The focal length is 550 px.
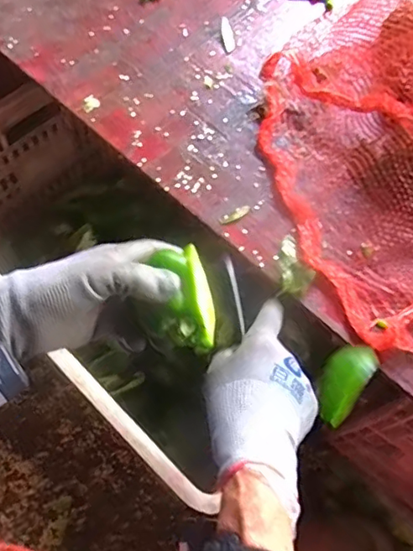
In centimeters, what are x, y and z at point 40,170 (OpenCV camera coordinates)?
(-24.3, -15.4, 79.4)

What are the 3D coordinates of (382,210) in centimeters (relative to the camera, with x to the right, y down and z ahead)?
(17.6, -6.6, 55.3)

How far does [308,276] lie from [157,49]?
0.33 metres

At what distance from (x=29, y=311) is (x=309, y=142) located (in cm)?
35.5

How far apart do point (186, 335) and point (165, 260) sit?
5.8 cm

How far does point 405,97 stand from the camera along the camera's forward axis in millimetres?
543

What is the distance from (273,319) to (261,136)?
0.21 m

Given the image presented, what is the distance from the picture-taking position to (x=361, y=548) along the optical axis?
0.73 metres

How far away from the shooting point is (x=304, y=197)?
0.56m

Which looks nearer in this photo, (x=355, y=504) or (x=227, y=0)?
(x=227, y=0)

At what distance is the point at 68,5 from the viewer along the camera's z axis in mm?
646

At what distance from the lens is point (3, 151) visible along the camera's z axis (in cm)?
69.7

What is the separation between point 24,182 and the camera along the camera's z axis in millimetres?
779

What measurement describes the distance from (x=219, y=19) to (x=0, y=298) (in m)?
0.46

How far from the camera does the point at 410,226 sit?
0.54 meters

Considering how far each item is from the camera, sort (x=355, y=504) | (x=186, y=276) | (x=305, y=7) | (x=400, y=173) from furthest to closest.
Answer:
(x=355, y=504) > (x=305, y=7) > (x=400, y=173) > (x=186, y=276)

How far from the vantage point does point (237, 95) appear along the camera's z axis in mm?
614

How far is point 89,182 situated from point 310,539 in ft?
2.00

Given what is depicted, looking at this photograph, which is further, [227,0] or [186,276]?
[227,0]

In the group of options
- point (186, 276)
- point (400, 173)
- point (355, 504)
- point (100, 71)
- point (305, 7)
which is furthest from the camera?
point (355, 504)

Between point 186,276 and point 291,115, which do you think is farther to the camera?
point 291,115

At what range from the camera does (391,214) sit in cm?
54.9

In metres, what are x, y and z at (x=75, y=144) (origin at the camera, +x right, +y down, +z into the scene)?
(-0.202, -0.203, 0.837)
